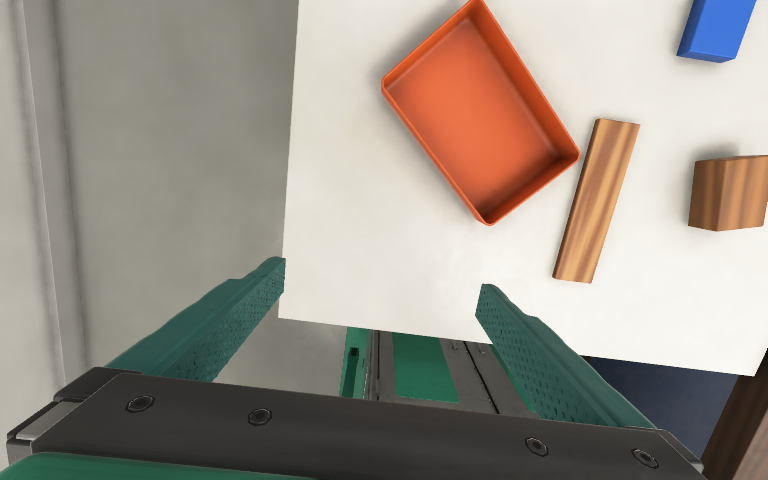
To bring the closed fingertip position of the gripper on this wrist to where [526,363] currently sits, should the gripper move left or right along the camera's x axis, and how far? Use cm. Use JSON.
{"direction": "right", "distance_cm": 6.4}

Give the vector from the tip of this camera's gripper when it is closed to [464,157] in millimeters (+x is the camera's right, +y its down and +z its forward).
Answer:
(108, -141, 205)

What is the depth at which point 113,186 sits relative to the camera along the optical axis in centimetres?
110.8

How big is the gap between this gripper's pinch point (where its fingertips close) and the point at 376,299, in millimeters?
261

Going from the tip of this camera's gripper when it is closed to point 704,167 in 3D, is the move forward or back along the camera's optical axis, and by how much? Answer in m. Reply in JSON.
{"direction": "forward", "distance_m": 0.198}

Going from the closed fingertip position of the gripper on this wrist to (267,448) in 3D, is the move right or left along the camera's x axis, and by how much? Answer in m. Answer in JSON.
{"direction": "left", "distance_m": 0.021}

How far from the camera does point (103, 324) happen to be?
1233 millimetres

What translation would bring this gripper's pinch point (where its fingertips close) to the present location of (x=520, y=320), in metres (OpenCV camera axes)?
(0.069, 0.009, -0.051)

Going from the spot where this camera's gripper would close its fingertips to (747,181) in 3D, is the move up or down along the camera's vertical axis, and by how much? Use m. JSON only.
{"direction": "up", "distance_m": 0.104}

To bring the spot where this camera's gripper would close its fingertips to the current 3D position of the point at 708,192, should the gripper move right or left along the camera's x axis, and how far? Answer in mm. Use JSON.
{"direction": "right", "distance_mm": 423}

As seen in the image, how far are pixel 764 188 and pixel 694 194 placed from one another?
0.206ft

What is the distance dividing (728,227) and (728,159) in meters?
0.086

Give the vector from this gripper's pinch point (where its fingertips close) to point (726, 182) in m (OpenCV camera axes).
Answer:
(0.425, -0.103, 0.178)

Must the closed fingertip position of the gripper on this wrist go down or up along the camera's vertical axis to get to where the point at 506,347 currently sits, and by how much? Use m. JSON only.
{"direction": "down", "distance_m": 0.024}

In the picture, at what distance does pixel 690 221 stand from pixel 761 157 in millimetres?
98

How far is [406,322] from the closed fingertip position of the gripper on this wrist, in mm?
282

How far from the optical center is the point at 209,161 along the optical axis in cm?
109.0

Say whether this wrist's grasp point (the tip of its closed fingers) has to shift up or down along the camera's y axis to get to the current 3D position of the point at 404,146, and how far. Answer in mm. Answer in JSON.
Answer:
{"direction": "up", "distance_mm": 155}

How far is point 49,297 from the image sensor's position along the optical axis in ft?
3.639

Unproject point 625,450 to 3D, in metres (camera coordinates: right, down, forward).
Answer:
(0.053, 0.046, 0.068)
